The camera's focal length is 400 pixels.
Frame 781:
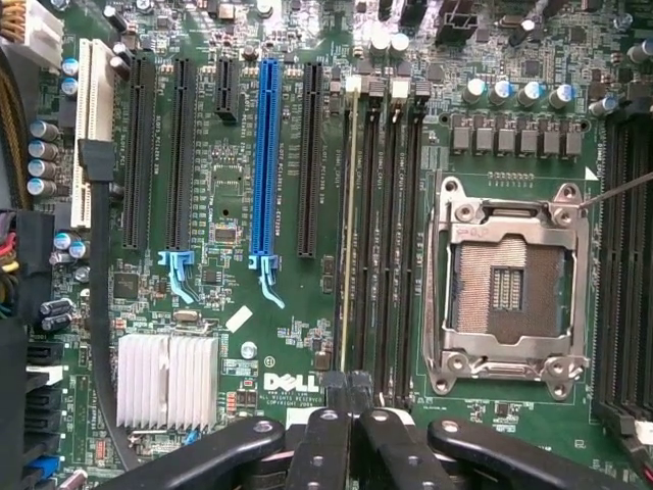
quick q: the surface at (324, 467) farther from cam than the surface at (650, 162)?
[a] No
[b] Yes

a

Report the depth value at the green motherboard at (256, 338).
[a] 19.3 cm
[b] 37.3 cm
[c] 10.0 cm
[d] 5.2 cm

a

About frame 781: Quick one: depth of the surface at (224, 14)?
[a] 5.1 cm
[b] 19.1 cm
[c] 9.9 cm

b

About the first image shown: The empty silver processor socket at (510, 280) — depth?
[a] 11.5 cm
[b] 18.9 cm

b

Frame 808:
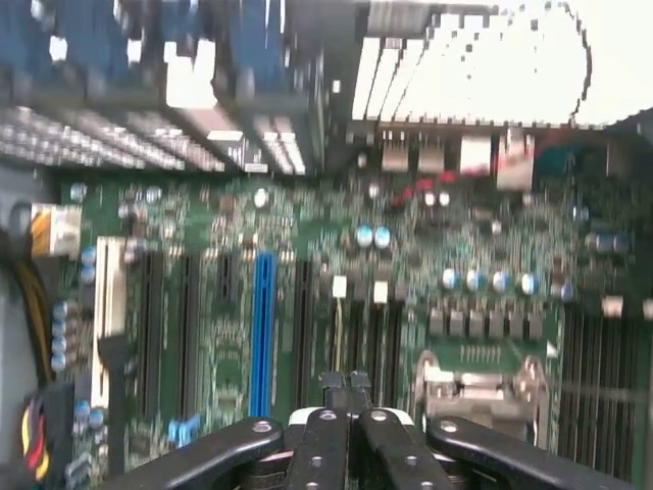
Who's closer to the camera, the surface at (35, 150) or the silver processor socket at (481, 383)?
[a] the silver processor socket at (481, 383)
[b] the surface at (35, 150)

b

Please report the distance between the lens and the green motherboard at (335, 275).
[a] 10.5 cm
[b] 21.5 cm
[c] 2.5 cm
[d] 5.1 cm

b

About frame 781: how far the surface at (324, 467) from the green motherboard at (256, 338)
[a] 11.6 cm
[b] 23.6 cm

a

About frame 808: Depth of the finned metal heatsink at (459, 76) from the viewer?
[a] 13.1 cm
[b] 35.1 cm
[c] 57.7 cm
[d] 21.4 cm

a

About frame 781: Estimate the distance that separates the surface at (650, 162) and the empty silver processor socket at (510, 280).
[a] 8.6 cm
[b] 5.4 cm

a

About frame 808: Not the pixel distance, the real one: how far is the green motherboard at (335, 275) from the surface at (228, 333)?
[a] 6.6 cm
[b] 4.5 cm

a

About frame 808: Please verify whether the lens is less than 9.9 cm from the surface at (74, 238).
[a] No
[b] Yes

a

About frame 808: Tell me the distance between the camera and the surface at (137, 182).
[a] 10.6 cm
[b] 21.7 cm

b

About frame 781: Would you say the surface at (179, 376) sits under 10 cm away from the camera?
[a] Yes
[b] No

b

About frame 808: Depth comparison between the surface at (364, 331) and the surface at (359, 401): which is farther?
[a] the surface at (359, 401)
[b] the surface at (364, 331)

b

